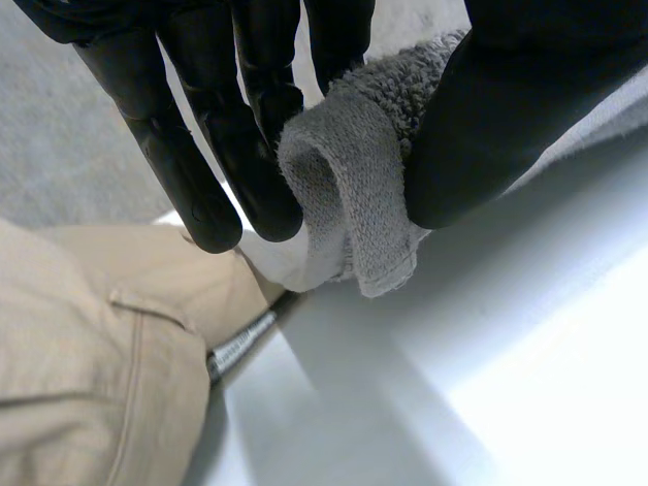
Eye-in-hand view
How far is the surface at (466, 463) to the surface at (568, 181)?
21.0 cm

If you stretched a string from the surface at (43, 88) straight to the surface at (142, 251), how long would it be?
36.2 cm

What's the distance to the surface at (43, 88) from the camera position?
52.7 cm

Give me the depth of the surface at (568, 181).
28.4 cm

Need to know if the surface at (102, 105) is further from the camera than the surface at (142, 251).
yes

